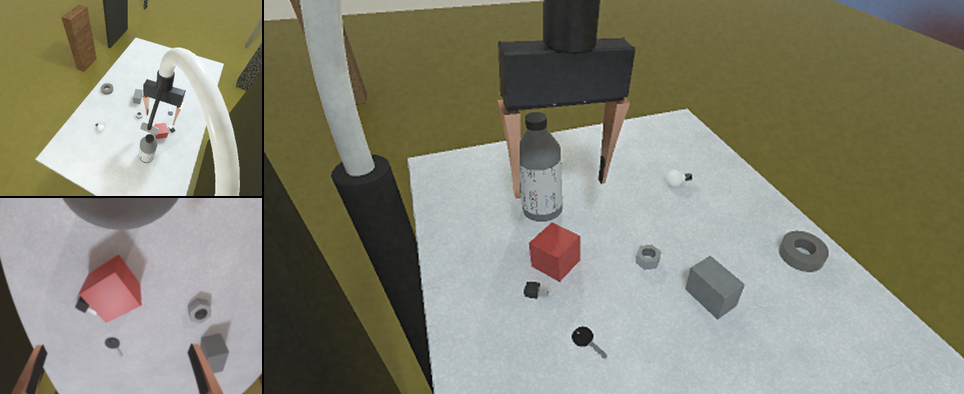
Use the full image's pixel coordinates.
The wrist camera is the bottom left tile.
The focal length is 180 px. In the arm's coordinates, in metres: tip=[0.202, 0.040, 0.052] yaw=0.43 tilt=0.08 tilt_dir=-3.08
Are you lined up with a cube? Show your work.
Cube: pixel (112, 289)
Where the gripper would land: (122, 293)
Gap right in the image ~ -0.011 m
Gap up in the image ~ 0.004 m
Image right, in the arm's axes = (cos(yaw), sin(yaw)) = (cos(0.43), sin(0.43)) = (0.909, 0.417)
Image up, in the arm's axes = (-sin(yaw), cos(yaw)) = (-0.417, 0.909)
Move = gap right * image right + gap up * image up = -0.011 * (0.909, 0.417) + 0.004 * (-0.417, 0.909) = (-0.012, -0.001) m
Target = tip + move = (0.202, 0.040) + (-0.012, -0.001) = (0.190, 0.039) m
Length of the move = sqrt((-0.012)**2 + (-0.001)**2) = 0.012 m
Lined up (within 0.02 m)? 0.012 < 0.02, so yes
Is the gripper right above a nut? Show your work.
Nut: pixel (201, 314)
Where the gripper would land: (122, 293)
Gap right in the image ~ 0.117 m
Gap up in the image ~ -0.062 m
Image right, in the arm's axes = (cos(yaw), sin(yaw)) = (cos(0.43), sin(0.43)) = (0.909, 0.417)
Image up, in the arm's axes = (-sin(yaw), cos(yaw)) = (-0.417, 0.909)
Move = gap right * image right + gap up * image up = 0.117 * (0.909, 0.417) + (-0.062) * (-0.417, 0.909) = (0.132, -0.008) m
Target = tip + move = (0.202, 0.040) + (0.132, -0.008) = (0.334, 0.032) m
Length of the move = sqrt(0.132**2 + (-0.008)**2) = 0.132 m
Lined up (within 0.02 m)? 0.132 >= 0.02, so no
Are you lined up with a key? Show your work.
Key: pixel (113, 345)
Where the gripper would land: (122, 293)
Gap right in the image ~ -0.020 m
Gap up in the image ~ -0.137 m
Image right, in the arm's axes = (cos(yaw), sin(yaw)) = (cos(0.43), sin(0.43)) = (0.909, 0.417)
Image up, in the arm's axes = (-sin(yaw), cos(yaw)) = (-0.417, 0.909)
Move = gap right * image right + gap up * image up = -0.020 * (0.909, 0.417) + (-0.137) * (-0.417, 0.909) = (0.039, -0.133) m
Target = tip + move = (0.202, 0.040) + (0.039, -0.133) = (0.241, -0.093) m
Length of the move = sqrt(0.039**2 + (-0.133)**2) = 0.139 m
Lined up (within 0.02 m)? 0.139 >= 0.02, so no
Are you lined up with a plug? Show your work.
Plug: pixel (84, 306)
Where the gripper would land: (122, 293)
Gap right in the image ~ -0.057 m
Gap up in the image ~ -0.047 m
Image right, in the arm's axes = (cos(yaw), sin(yaw)) = (cos(0.43), sin(0.43)) = (0.909, 0.417)
Image up, in the arm's axes = (-sin(yaw), cos(yaw)) = (-0.417, 0.909)
Move = gap right * image right + gap up * image up = -0.057 * (0.909, 0.417) + (-0.047) * (-0.417, 0.909) = (-0.032, -0.066) m
Target = tip + move = (0.202, 0.040) + (-0.032, -0.066) = (0.170, -0.026) m
Length of the move = sqrt((-0.032)**2 + (-0.066)**2) = 0.073 m
Lined up (within 0.02 m)? 0.073 >= 0.02, so no
